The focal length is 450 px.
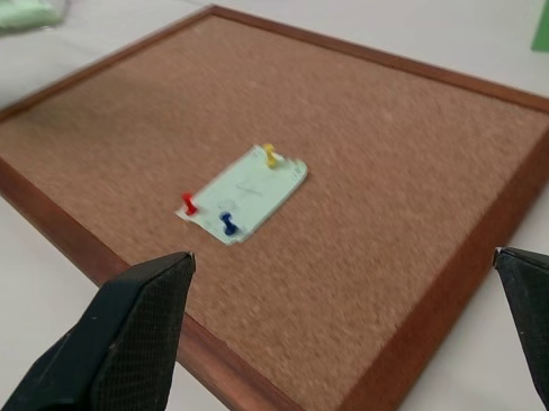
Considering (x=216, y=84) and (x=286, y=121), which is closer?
(x=286, y=121)

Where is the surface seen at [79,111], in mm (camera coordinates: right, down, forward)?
(-162, -78, 381)

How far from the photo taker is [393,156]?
0.285 meters

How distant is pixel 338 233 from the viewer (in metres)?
0.246

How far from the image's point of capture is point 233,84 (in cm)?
37.8

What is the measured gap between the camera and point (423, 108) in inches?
12.51

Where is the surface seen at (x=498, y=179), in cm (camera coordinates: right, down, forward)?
(13.4, -1.6, 25.7)

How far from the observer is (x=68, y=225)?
282mm

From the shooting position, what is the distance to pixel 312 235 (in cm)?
24.8

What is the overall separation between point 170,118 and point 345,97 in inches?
5.39

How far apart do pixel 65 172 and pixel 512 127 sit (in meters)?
0.310

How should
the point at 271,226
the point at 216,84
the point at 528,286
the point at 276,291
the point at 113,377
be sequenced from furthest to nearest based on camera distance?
the point at 216,84, the point at 271,226, the point at 276,291, the point at 528,286, the point at 113,377

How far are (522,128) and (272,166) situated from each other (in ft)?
0.553

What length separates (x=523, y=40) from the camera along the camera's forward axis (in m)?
0.383

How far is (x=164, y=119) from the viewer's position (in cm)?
35.3

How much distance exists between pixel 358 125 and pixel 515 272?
23.2 cm

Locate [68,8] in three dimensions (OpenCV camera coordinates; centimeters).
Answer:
(-25.4, -24.4, 57.1)

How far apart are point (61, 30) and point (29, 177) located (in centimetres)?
27.3

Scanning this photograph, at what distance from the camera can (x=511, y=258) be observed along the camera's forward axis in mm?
95

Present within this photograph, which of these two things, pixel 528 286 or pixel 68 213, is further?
pixel 68 213

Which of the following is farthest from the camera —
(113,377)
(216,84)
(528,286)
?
(216,84)

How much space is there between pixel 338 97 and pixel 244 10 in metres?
0.222

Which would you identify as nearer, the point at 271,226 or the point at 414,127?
the point at 271,226
